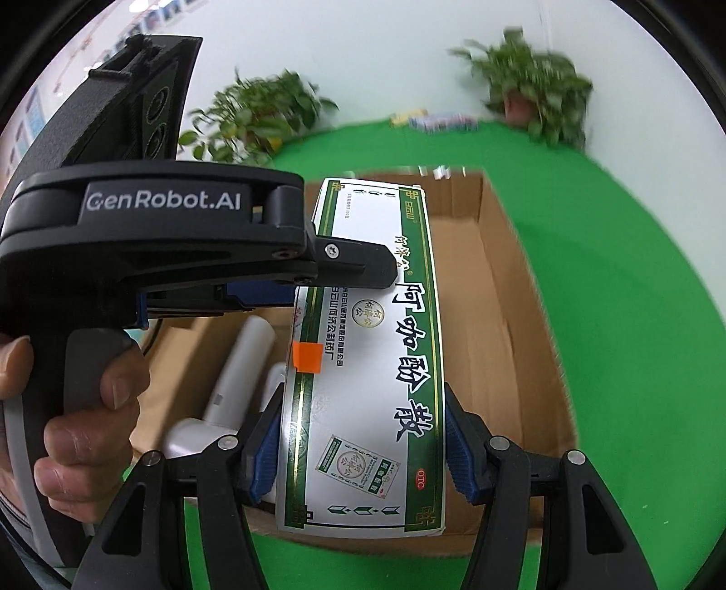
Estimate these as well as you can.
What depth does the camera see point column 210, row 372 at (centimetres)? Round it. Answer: Looks like 23 centimetres.
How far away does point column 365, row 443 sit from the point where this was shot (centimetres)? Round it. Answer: The camera is 9 centimetres from point column 365, row 443.
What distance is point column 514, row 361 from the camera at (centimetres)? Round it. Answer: I'd say 21 centimetres.
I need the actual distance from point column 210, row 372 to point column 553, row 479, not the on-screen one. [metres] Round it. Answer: Around 0.26 metres, point to point.
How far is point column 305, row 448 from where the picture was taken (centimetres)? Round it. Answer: Its depth is about 9 centimetres.
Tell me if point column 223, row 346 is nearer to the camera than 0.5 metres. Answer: yep
